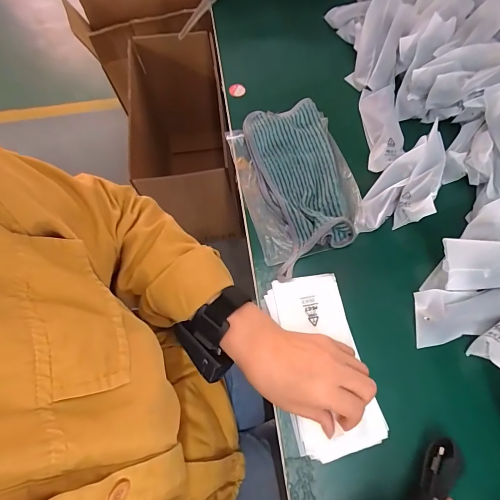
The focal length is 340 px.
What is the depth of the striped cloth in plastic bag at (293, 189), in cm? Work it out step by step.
Endpoints: (255, 111), (305, 255)
Actual size ≈ 20.0 cm
Size in the image = √((305 - 255)² + (255 - 111)²) = 152 px
Distance from the camera = focal length × actual size / size in the image = 340 × 20.0 / 152 = 44.7 cm
